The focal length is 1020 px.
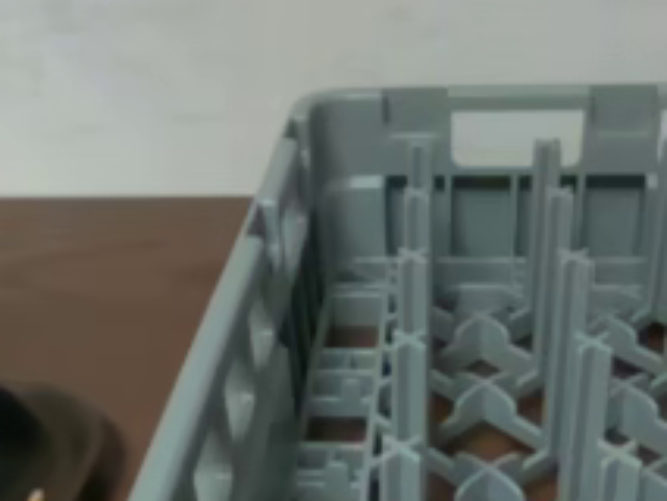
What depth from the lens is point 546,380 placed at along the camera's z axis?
38.9 cm

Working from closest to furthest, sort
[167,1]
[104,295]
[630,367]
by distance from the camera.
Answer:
1. [630,367]
2. [104,295]
3. [167,1]

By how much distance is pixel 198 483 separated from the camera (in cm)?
25.3

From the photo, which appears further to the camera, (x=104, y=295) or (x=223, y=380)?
(x=104, y=295)

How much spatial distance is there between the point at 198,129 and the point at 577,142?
22.6 centimetres

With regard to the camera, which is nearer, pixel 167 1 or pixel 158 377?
pixel 158 377

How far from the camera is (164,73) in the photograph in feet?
1.919

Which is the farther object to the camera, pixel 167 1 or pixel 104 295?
pixel 167 1

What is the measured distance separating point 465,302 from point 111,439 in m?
0.168

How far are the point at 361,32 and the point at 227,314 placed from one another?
0.307 m

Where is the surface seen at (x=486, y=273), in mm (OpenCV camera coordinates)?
(71, 12, 469)

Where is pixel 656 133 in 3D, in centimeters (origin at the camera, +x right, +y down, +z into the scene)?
(14.2, -5.1, 45.2)

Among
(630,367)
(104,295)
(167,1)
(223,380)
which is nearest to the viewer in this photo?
(223,380)

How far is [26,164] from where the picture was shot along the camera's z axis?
0.620 metres

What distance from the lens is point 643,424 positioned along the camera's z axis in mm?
384

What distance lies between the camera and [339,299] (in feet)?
1.495

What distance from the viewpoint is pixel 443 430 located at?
37.9 cm

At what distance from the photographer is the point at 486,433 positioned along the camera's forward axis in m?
0.383

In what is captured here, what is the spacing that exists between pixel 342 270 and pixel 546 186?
0.098m

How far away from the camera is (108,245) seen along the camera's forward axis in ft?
1.853

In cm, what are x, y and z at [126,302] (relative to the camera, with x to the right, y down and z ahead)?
(-10.2, 2.6, 50.4)

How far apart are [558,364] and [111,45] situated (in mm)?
335

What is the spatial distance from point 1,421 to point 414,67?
293mm
